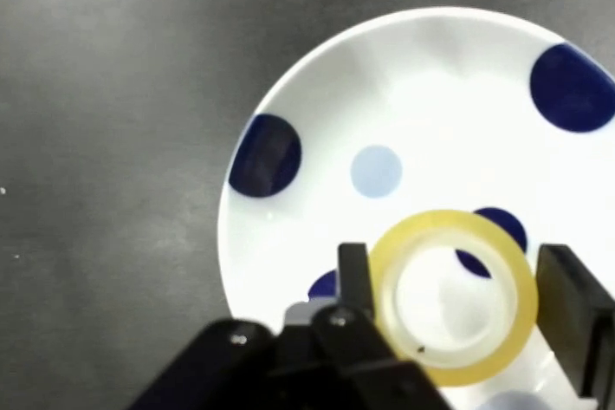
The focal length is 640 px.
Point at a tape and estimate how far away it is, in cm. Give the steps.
Pixel: (436, 228)
Endpoints: (445, 210), (464, 384)
Span in pixels = √((464 - 445)² + (384 - 210)²) = 175 px
Actual span ≈ 4.8 cm
Depth = focal length × actual span / span in pixels = 640 × 4.8 / 175 = 17.6 cm
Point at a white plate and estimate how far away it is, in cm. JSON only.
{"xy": [443, 111], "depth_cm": 21.1}
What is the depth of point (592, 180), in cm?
19.2
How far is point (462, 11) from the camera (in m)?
0.194
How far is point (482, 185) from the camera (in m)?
0.210
